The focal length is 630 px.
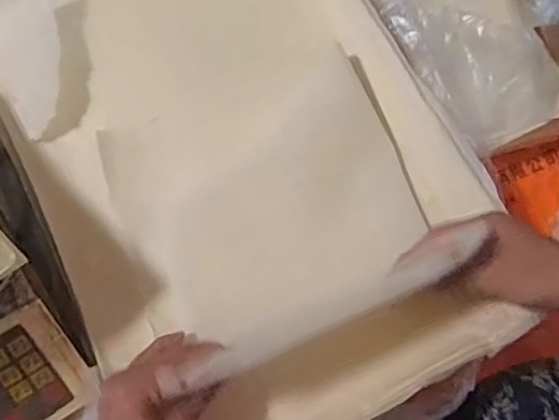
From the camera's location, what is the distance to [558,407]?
569mm

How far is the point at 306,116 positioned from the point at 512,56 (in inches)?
7.40

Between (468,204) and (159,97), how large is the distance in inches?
11.28

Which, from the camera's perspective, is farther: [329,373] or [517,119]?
[517,119]

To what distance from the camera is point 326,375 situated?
48.6 centimetres

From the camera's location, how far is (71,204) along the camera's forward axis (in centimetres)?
52.1

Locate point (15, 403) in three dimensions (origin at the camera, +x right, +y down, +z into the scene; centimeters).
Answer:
(-19.5, 14.2, 46.2)

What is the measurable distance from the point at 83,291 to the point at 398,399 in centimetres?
25.8

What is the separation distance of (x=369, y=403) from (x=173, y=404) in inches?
5.94

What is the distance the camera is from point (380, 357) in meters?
0.49

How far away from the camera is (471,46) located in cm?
55.7

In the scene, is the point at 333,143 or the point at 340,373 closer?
the point at 340,373

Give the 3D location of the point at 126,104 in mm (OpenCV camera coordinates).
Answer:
(-138, -95, 565)

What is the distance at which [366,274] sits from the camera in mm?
529

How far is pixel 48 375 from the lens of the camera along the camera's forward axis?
468mm

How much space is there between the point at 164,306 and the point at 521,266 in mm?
269

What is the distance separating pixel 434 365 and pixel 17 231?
14.60 inches

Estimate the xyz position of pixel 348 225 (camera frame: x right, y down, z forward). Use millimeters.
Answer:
(58, 13, 534)

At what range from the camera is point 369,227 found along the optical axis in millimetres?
532

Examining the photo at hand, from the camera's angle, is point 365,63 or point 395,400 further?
point 365,63

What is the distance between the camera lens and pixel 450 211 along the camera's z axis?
0.52 m

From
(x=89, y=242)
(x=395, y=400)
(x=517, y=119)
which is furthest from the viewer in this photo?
(x=517, y=119)

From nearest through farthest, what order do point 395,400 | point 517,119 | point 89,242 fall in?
point 395,400, point 89,242, point 517,119
